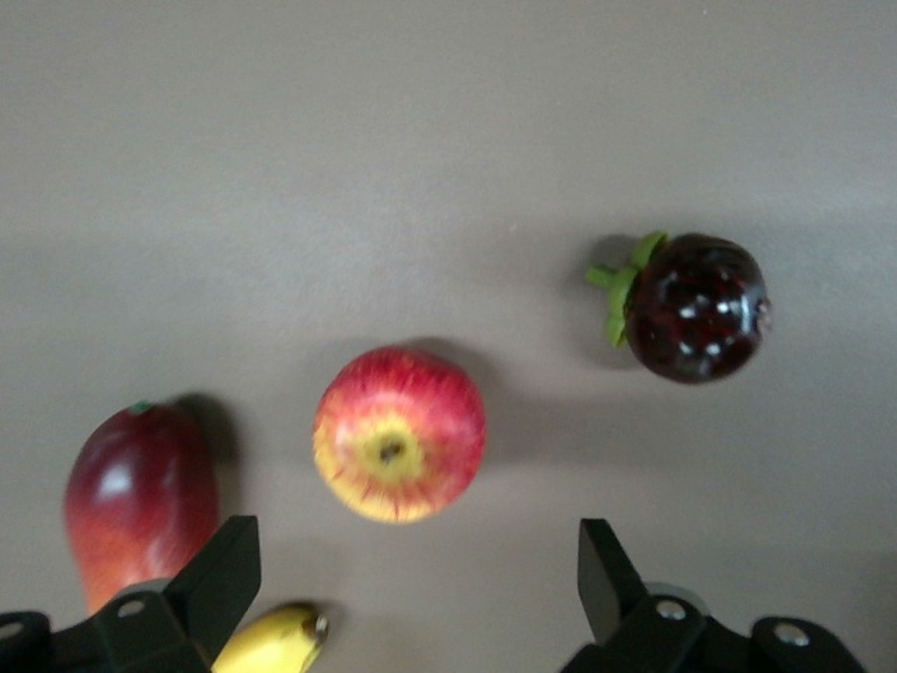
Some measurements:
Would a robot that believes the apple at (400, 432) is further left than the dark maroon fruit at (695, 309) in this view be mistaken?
no

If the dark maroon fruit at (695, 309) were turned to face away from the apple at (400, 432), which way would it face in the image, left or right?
right

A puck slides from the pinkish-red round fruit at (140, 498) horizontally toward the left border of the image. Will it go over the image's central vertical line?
no

